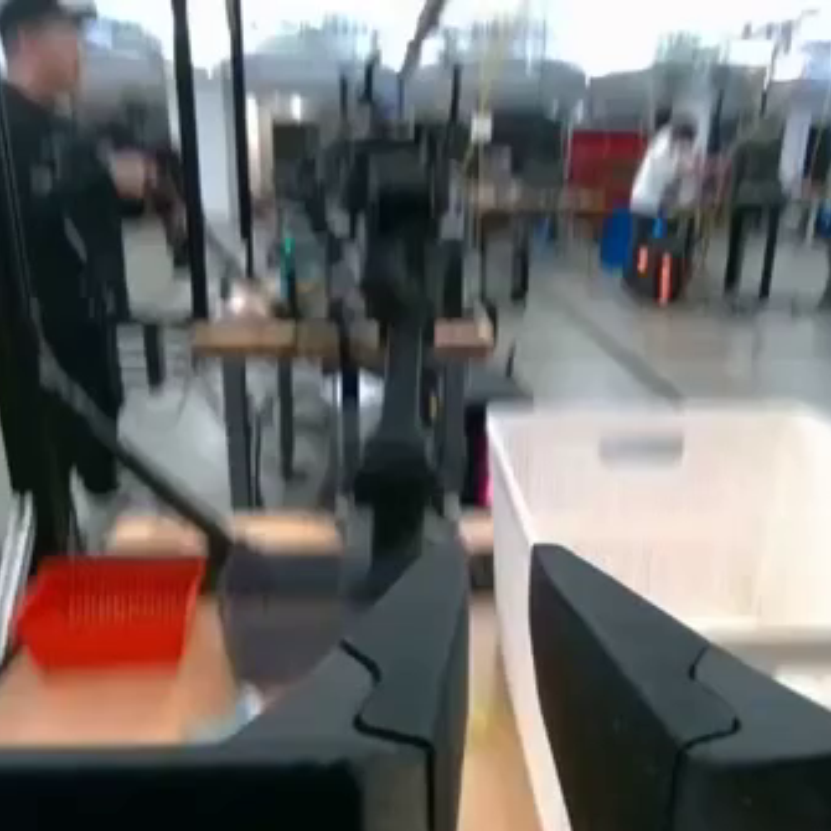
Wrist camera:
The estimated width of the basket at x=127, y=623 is 0.143 meters.
